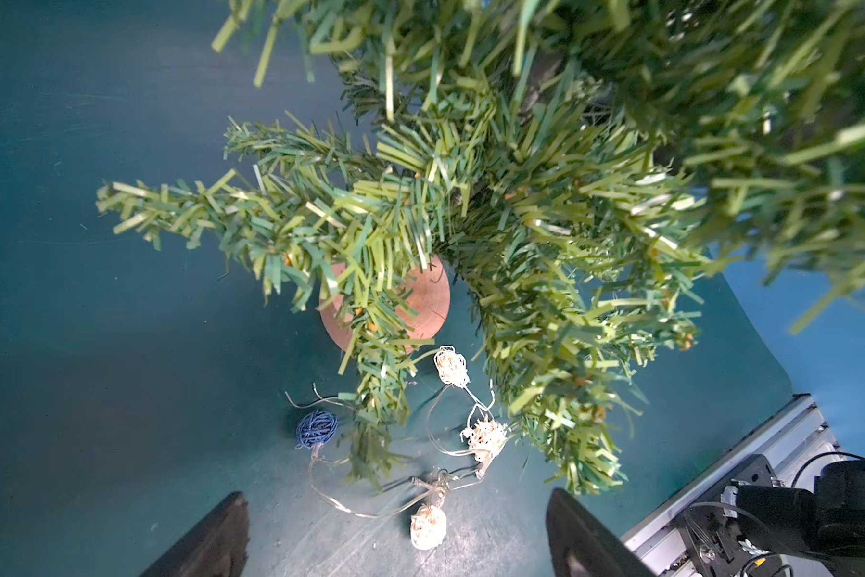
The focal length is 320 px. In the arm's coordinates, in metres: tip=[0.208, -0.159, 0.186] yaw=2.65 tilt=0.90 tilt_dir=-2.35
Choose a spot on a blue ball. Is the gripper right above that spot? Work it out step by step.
Blue ball: pixel (316, 428)
Going straight down, the gripper lands at: (321, 465)
Gap right in the picture ≈ -0.007 m
Gap up in the picture ≈ 0.024 m
Picture right, in the arm's axes = (cos(yaw), sin(yaw)) = (cos(2.65), sin(2.65)) = (-0.882, 0.472)
Picture up, in the arm's axes = (-sin(yaw), cos(yaw)) = (-0.472, -0.882)
Move = gap right × picture right + gap up × picture up = -0.007 × (-0.882, 0.472) + 0.024 × (-0.472, -0.882) = (-0.005, -0.024) m
New position = tip + move = (0.208, -0.159) + (-0.005, -0.024) = (0.203, -0.183) m
Distance to move = √((-0.005)² + (-0.024)²) = 0.025 m
Lined up (within 0.02 m)? 0.025 ≥ 0.02, so no
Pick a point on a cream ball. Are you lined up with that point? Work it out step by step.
Cream ball: pixel (427, 527)
Going straight down, the gripper lands at: (321, 465)
Gap right in the picture ≈ 0.082 m
Gap up in the picture ≈ -0.040 m
Picture right, in the arm's axes = (cos(yaw), sin(yaw)) = (cos(2.65), sin(2.65)) = (-0.882, 0.472)
Picture up, in the arm's axes = (-sin(yaw), cos(yaw)) = (-0.472, -0.882)
Move = gap right × picture right + gap up × picture up = 0.082 × (-0.882, 0.472) + (-0.040) × (-0.472, -0.882) = (-0.053, 0.074) m
New position = tip + move = (0.208, -0.159) + (-0.053, 0.074) = (0.155, -0.085) m
Distance to move = √((-0.053)² + 0.074²) = 0.091 m
Lined up (within 0.02 m)? 0.091 ≥ 0.02, so no
